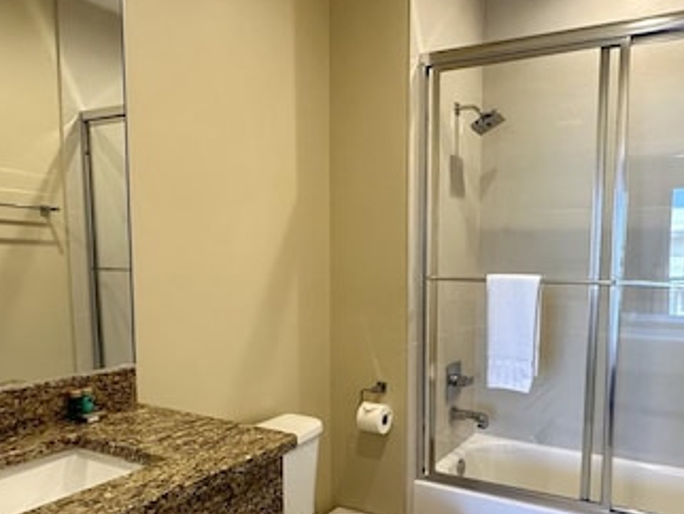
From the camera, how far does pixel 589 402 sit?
6.24ft

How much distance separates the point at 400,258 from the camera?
204cm

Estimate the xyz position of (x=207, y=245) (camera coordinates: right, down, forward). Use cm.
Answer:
(-39, -2, 174)

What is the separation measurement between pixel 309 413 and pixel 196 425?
2.76ft

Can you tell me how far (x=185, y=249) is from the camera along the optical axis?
1.67m

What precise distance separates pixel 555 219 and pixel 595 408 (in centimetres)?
90

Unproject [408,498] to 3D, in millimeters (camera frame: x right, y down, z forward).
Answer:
(284, 985, 2019)

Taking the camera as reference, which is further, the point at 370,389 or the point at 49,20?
the point at 370,389

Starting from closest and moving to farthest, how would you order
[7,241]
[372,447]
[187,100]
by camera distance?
[7,241], [187,100], [372,447]

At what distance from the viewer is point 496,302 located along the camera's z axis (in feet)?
6.80

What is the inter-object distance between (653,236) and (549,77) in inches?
33.0

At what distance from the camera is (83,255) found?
1488 mm

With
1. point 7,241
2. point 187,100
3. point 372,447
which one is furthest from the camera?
point 372,447

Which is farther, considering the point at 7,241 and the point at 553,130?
the point at 553,130

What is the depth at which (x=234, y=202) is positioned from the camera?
182 centimetres

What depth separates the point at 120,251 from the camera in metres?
1.53

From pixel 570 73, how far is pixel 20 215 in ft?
6.61

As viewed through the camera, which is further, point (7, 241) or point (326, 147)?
point (326, 147)

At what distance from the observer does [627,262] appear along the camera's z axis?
83.2 inches

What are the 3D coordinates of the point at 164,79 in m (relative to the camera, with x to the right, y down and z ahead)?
(-0.47, -0.48, 1.64)

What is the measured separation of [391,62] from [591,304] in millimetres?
1200

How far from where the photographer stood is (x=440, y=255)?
2200mm

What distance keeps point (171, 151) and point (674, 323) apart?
2044 mm
